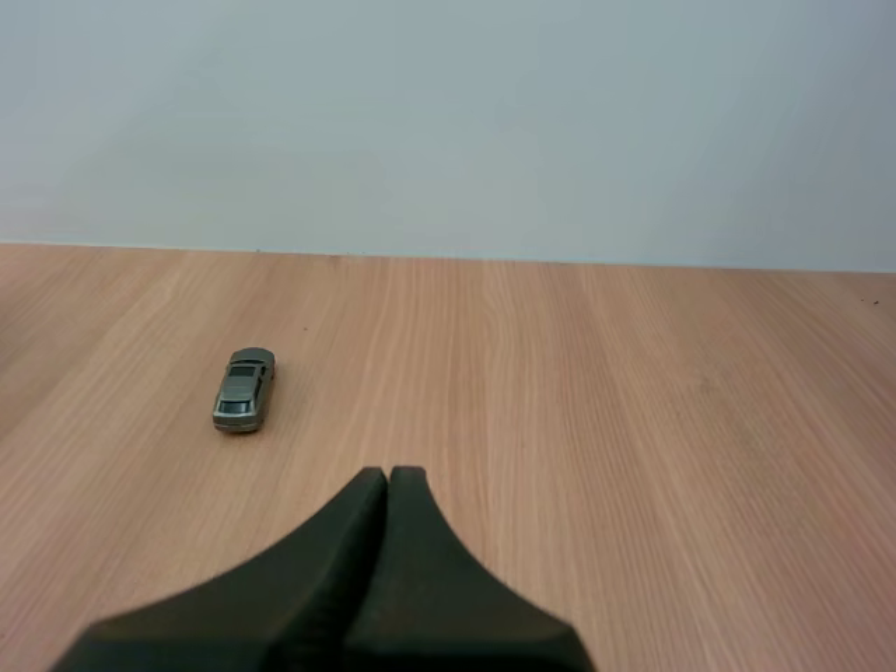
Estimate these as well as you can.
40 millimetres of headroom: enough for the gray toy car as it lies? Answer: yes
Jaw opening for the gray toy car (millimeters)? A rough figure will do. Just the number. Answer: 27
